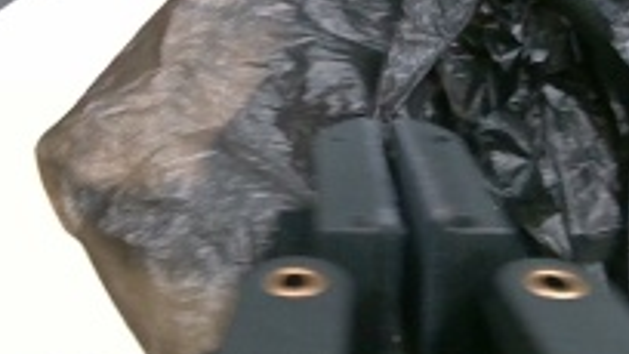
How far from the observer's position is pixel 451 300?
0.261ft

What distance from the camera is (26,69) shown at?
0.45 m

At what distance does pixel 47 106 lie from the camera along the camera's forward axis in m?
0.43

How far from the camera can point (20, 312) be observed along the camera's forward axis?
1.112 feet
